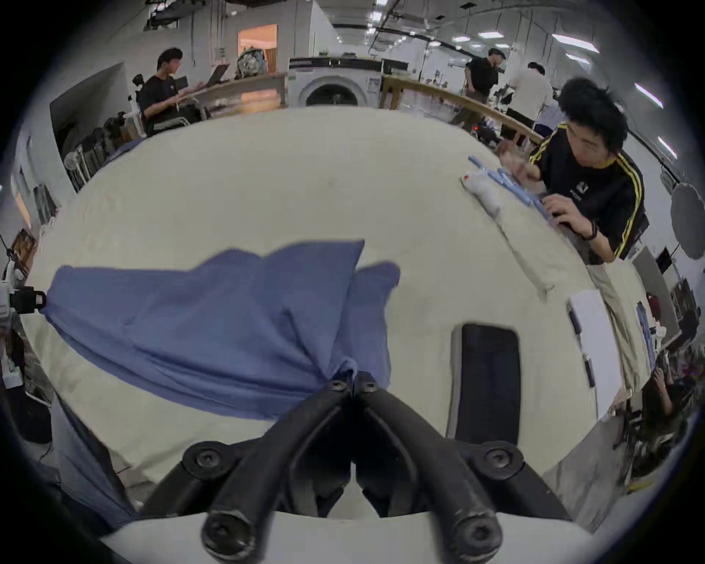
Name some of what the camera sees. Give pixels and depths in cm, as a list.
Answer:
- dark phone (488,381): 14.5 cm

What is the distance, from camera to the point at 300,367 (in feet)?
0.460

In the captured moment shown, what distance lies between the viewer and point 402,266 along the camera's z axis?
22.0cm

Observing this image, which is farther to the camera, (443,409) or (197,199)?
(197,199)

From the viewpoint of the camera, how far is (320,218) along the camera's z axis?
0.254m

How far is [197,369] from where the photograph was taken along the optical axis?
0.441ft

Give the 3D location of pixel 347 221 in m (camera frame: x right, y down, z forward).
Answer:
(-0.007, -0.075, 0.253)

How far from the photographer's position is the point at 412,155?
40.7cm

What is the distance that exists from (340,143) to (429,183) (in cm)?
22.5

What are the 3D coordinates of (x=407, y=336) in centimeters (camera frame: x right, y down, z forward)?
(4.8, 4.8, 17.6)

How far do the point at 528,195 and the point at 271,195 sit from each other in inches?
23.98

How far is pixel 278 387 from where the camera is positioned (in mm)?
132

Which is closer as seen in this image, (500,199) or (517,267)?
(517,267)

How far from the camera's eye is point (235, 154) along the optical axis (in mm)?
363

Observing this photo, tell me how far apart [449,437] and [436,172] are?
43.7 centimetres

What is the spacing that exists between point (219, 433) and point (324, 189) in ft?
1.053

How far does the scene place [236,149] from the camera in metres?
0.379

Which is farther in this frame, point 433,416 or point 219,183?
point 219,183
